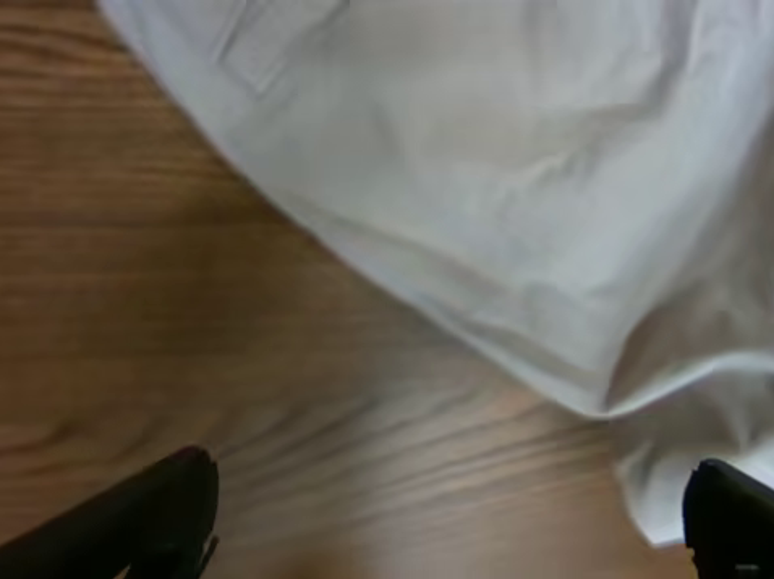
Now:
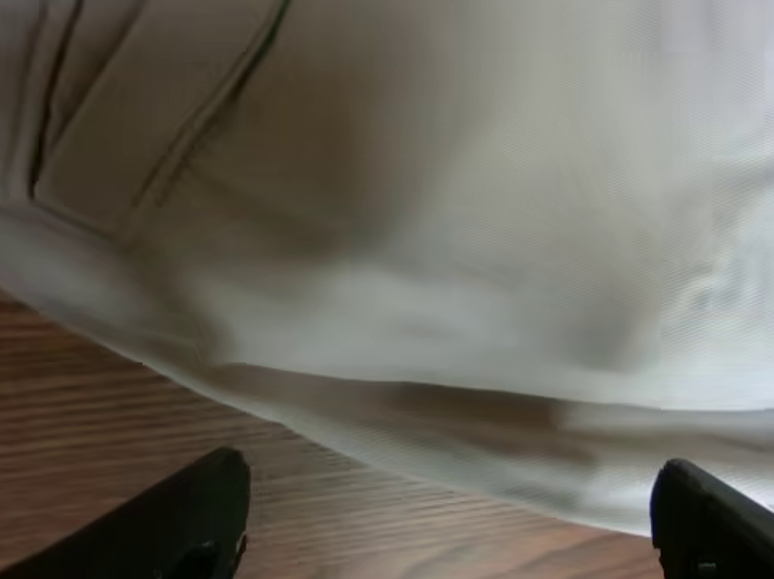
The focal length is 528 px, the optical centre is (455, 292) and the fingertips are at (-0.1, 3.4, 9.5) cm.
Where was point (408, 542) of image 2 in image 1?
[433, 382]
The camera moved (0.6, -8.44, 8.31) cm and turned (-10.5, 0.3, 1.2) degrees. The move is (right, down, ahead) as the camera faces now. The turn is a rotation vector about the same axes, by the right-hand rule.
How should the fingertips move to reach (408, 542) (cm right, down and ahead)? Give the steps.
Same point in image 1: (433, 382)
Lens distortion: small
Without the rotation = (433, 382) rotated by (10.5, -0.3, -1.2) degrees = (431, 285)
Parallax in y = 285 - 542 = -257 px
Pixels from centre = 285 - 292 = -7 px
Depth = (focal length * move down - pixels from centre * move ahead) / parallax = (528 * (-8.44) - (-7) * 8.31) / (-257) = (-4456.32 - (-58.17)) / (-257) = -4398.15 / (-257) = 17.1 cm
Right of the camera = (x - centre x) * depth / focal length = (408 - 455) * 17.1 / 528 = -1.5 cm
Down from the camera = (y - centre y) * depth / focal length = (542 - 292) * 17.1 / 528 = 8.1 cm
From the fingertips = (right, down, depth) - fingertips = (-1.5, 8.1, 17.1) - (-0.1, 3.4, 9.5) = (-1.4, 4.7, 7.6) cm
Would the fingertips close on that exact spot? no
